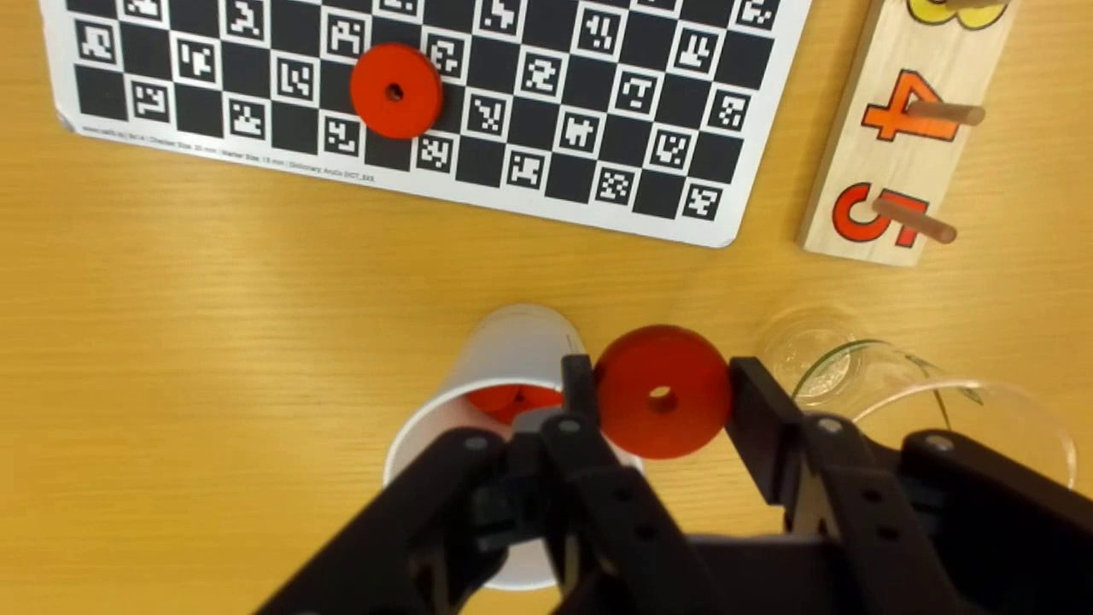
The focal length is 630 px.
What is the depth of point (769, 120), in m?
0.265
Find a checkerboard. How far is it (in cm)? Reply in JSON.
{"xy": [589, 162], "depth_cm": 27.3}
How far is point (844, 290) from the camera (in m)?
0.303
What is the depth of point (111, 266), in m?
0.298
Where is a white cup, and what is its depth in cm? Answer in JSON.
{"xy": [528, 347], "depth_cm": 23.7}
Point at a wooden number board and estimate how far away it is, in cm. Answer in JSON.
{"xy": [897, 166], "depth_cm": 27.1}
